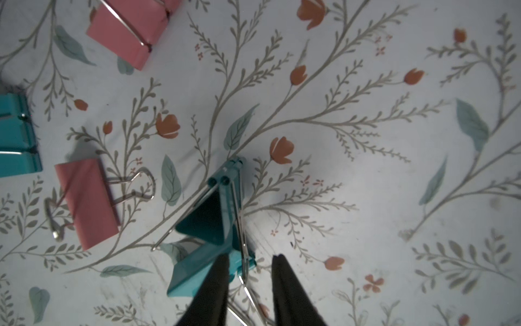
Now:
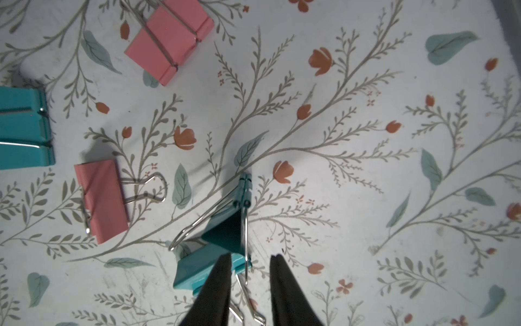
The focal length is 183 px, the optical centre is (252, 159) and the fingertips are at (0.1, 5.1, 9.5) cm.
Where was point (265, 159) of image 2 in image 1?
[259, 138]
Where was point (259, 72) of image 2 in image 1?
[240, 38]
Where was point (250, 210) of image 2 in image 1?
[248, 199]
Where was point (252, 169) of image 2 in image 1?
[245, 151]
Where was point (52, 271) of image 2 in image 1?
[51, 285]
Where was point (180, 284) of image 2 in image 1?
[173, 291]
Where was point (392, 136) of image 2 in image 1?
[413, 88]
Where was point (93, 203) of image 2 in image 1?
[74, 206]
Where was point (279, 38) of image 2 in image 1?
out of view
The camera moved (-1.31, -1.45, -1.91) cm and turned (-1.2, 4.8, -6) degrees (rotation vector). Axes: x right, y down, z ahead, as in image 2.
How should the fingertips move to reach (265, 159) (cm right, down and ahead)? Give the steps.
In image 1: (259, 138)
Lens distortion: small
Corrected for the turn = (259, 138) rotated by (1.2, -4.8, 6) degrees = (246, 134)
Parallax in y = 134 − 159 = -25 px
Pixels from centre = 134 − 159 = -25 px
Depth = (focal length × move down − pixels from centre × move ahead) / parallax = (183 × (-1.45) − (-25) × (-1.91)) / (-25) = (-265.35 − 47.75) / (-25) = -313.1 / (-25) = 12.5 cm
Right of the camera = (x − centre x) × depth / focal length = (265 − 252) × 12.5 / 183 = 0.9 cm
Down from the camera = (y − centre y) × depth / focal length = (159 − 159) × 12.5 / 183 = 0.0 cm
Offset = (right, down, depth) − fingertips = (0.9, 0.0, 12.5) − (0.1, 5.1, 9.5) = (0.8, -5.1, 3.0) cm
Would closing now pinch that exact spot? no
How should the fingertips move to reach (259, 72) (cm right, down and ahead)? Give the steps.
In image 1: (240, 38)
Lens distortion: small
Corrected for the turn = (240, 38) rotated by (1.2, -4.8, 6) degrees = (237, 30)
Parallax in y = 30 − 72 = -42 px
Pixels from centre = 30 − 159 = -129 px
Depth = (focal length × move down − pixels from centre × move ahead) / parallax = (183 × (-1.45) − (-129) × (-1.91)) / (-42) = (-265.35 − 246.39) / (-42) = -511.74 / (-42) = 12.2 cm
Right of the camera ≈ 0.4 cm
Down from the camera ≈ -5.4 cm
Offset = (right, down, depth) − fingertips = (0.4, -5.4, 12.2) − (0.1, 5.1, 9.5) = (0.3, -10.5, 2.7) cm
Would closing now pinch that exact spot? no
